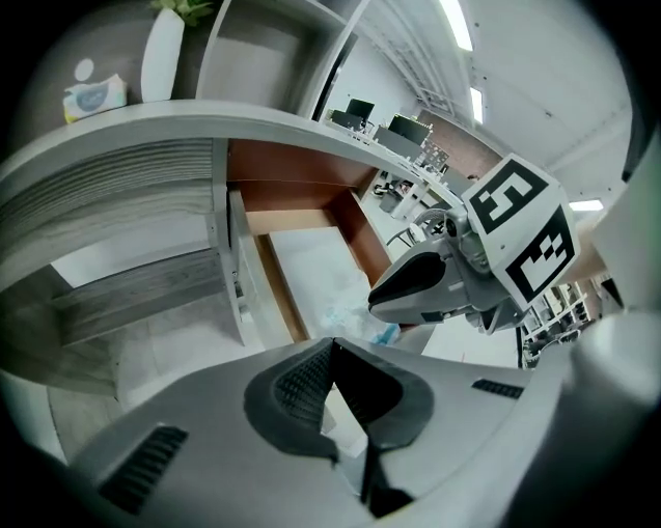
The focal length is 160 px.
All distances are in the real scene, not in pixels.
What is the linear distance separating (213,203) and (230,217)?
0.022 metres

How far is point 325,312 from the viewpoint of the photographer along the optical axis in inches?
6.80

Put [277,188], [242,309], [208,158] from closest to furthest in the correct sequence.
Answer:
[208,158] → [277,188] → [242,309]

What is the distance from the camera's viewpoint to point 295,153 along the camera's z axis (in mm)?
133

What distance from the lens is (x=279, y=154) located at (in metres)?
0.126

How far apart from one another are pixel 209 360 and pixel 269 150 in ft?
2.455

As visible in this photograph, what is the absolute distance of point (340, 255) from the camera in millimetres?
232

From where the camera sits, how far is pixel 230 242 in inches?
6.35

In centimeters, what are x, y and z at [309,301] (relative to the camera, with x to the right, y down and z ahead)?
(-2.3, 4.2, 17.2)

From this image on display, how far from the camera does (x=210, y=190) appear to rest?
0.343 ft

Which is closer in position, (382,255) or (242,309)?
(382,255)

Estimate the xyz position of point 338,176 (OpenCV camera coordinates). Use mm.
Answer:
(11, -120, 199)

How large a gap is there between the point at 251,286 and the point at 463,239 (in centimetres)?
17.6

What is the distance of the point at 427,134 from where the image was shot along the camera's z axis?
59.32 inches

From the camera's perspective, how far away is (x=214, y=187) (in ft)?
0.343

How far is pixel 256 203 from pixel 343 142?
0.137 m

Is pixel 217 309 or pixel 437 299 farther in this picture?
pixel 217 309
